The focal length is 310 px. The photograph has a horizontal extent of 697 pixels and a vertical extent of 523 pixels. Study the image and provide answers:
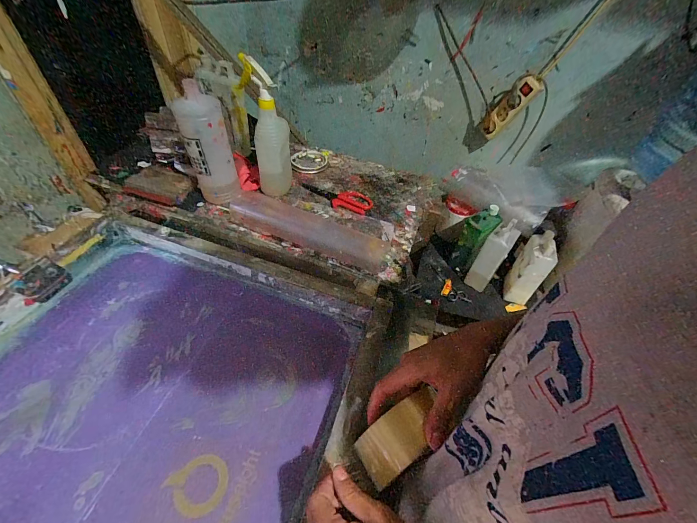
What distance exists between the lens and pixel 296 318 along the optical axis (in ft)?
1.690

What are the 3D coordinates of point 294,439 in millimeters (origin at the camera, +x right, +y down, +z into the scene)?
(-69, 228, 395)

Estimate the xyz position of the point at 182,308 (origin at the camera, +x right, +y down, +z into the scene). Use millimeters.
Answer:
(-274, 78, 508)

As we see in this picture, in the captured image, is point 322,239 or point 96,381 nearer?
point 96,381

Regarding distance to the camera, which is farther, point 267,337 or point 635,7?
point 635,7

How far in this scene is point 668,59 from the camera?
0.769m

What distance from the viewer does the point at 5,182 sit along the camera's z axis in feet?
1.896

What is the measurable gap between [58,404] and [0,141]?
0.503 m

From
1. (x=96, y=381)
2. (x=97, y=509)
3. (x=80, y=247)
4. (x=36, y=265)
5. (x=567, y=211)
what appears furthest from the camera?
(x=567, y=211)

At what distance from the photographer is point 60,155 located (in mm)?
654

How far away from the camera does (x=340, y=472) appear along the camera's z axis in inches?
11.72

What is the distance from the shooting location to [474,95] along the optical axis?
950mm

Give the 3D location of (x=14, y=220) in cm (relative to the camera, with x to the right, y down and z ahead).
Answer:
(-64.9, -8.1, 59.8)

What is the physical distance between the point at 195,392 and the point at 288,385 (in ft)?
0.414

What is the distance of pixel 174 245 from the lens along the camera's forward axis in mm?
550

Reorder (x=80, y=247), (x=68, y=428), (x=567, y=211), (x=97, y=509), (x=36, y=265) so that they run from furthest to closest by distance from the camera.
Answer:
(x=567, y=211) → (x=80, y=247) → (x=36, y=265) → (x=68, y=428) → (x=97, y=509)

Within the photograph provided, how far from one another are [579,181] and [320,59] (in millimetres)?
876

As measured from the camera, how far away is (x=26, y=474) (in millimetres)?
347

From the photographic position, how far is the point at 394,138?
1.119 meters

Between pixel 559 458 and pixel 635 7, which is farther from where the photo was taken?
pixel 635 7

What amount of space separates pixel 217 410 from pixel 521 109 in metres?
1.026

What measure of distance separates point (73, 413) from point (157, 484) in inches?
5.96

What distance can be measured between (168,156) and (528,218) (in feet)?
3.124
